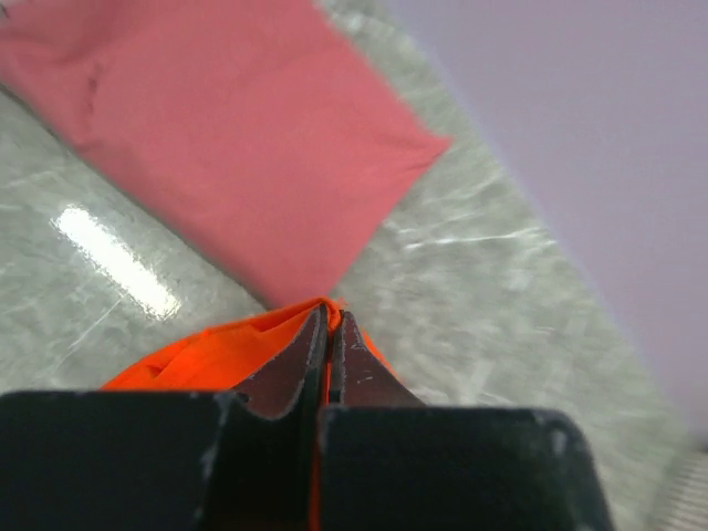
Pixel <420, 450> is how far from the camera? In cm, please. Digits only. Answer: 3.1
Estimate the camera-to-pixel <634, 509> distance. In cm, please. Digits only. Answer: 50.5
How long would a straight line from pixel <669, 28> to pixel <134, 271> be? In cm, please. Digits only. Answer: 40.1
